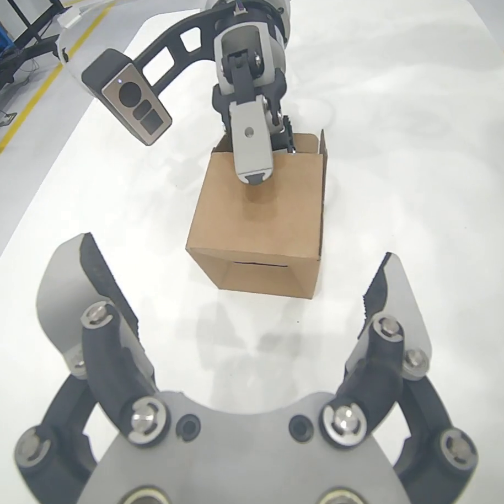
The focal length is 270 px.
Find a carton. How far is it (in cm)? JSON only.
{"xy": [264, 212], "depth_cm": 17.1}
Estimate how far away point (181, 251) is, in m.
0.255
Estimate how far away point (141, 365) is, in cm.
7.5
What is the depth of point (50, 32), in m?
2.348
